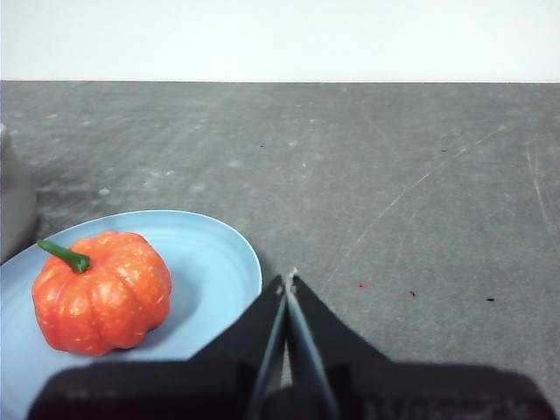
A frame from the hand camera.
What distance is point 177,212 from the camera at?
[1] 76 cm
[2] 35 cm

[2]

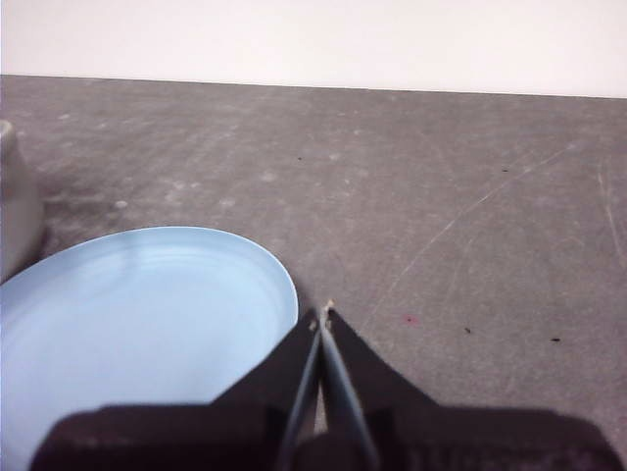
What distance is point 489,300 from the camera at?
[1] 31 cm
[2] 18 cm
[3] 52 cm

[1]

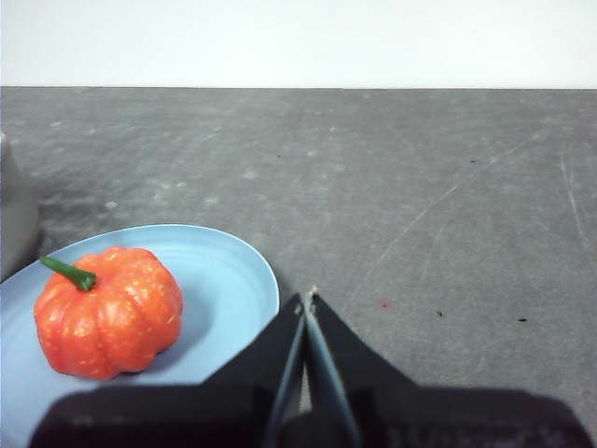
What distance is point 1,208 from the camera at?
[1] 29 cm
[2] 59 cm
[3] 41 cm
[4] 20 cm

[1]

